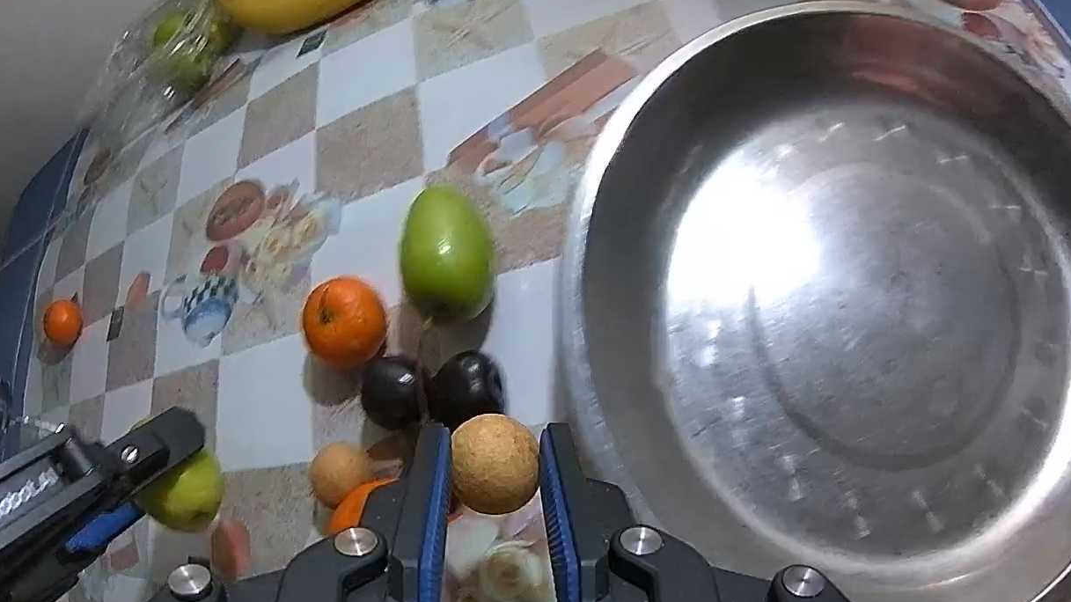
The green fruit at <444, 254> is placed, relative to the steel bowl at <860, 318>, to the left in this shot.
Horizontal move in the image needed to bring the orange at <341, 321> to the steel bowl at <860, 318>: right.
The steel bowl at <860, 318>, when compared with the small tan round fruit at <493, 452> in the photo, sits on the right.
Pushing the orange at <341, 321> to the small tan round fruit at <493, 452> moves it, in depth from the camera, closer
Considering only the image's vertical axis, the way the steel bowl at <860, 318> lies from the small tan round fruit at <493, 452> is up.
